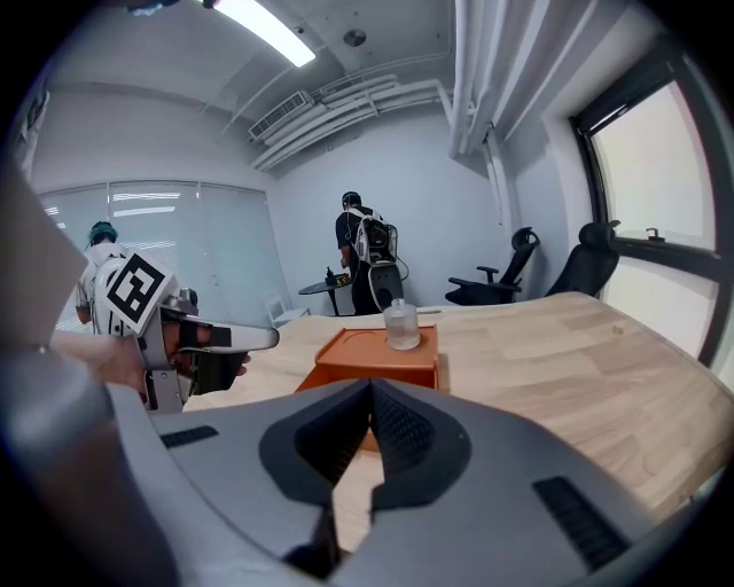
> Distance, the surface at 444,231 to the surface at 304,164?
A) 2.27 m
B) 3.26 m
A) 2.27 m
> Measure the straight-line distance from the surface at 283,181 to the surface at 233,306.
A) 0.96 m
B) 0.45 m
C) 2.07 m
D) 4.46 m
C) 2.07 m
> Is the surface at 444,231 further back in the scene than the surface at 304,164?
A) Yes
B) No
B) No
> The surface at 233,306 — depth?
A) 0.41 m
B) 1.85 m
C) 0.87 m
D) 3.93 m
B) 1.85 m
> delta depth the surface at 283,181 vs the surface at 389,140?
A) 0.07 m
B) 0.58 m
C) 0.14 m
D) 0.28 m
B) 0.58 m
